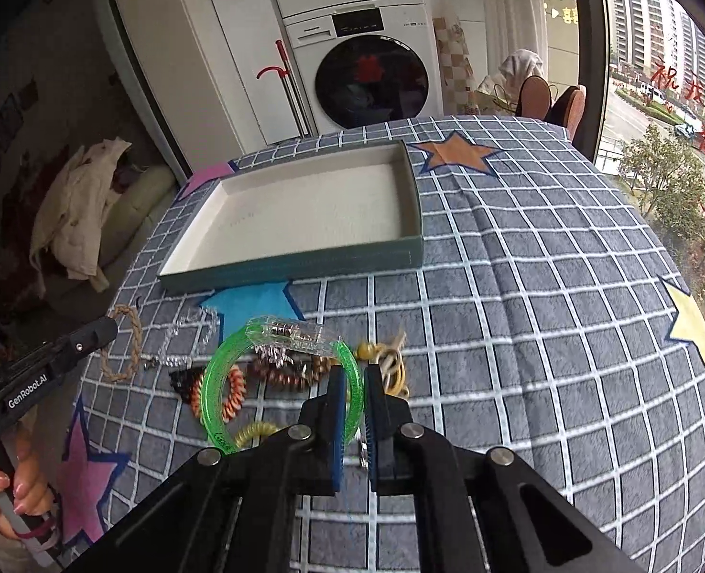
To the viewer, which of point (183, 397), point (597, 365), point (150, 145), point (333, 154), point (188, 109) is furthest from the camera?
point (150, 145)

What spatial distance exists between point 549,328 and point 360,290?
163mm

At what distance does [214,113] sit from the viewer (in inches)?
34.86

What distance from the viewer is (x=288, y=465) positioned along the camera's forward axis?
0.06 metres

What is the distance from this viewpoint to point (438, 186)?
0.33 m

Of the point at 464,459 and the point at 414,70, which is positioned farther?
the point at 414,70

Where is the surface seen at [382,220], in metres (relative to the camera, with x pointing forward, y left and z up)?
(0.309, -0.032, 0.071)

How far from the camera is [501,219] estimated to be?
0.27 meters

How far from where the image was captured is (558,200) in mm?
280

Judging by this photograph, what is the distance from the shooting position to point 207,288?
29.7cm

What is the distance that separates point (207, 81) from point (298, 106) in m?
0.38

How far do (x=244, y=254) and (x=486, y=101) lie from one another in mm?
1004

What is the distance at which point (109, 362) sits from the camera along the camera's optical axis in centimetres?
27.2

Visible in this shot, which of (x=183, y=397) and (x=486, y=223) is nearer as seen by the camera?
(x=183, y=397)

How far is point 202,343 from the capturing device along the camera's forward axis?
25.4 cm

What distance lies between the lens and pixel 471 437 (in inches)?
6.23

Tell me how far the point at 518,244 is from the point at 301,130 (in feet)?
3.54

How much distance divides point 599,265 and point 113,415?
53.0cm

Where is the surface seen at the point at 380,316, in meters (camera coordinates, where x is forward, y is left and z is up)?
(0.233, -0.022, -0.024)

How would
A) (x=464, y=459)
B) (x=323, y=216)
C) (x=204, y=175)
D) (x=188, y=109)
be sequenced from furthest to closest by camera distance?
(x=188, y=109) → (x=204, y=175) → (x=323, y=216) → (x=464, y=459)

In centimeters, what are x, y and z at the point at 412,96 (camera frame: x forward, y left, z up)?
(111.1, -26.8, 86.1)

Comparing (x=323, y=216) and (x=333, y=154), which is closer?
(x=323, y=216)

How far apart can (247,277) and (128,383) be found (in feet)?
0.61
